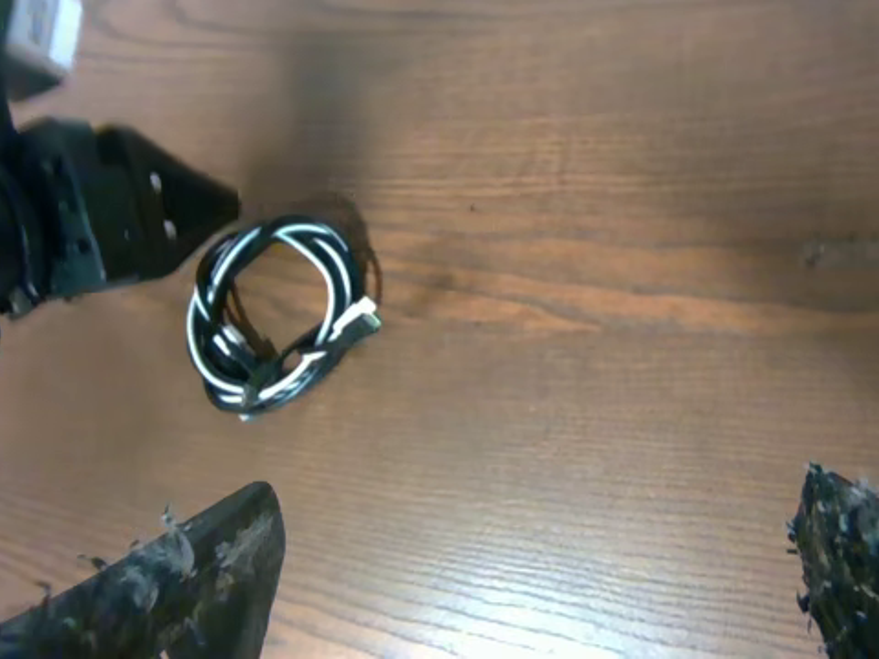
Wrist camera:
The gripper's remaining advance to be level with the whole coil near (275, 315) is 267 millimeters.
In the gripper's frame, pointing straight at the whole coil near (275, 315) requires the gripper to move down.
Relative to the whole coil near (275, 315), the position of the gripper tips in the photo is lower.
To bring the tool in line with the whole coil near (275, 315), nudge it left.
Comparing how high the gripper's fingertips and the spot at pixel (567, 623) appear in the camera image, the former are higher.
